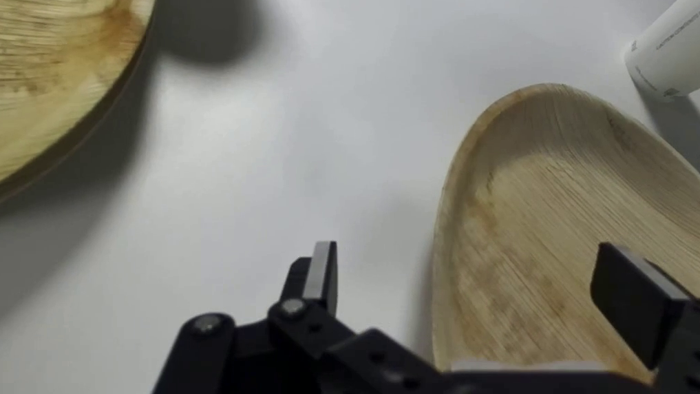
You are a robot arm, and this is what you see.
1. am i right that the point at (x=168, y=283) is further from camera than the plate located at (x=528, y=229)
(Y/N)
N
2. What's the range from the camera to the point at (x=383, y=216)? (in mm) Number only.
228
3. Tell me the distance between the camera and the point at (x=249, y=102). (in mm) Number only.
226
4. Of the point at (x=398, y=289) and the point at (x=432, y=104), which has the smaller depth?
point at (x=398, y=289)
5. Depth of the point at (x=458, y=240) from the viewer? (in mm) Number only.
225
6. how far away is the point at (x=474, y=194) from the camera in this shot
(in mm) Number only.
241
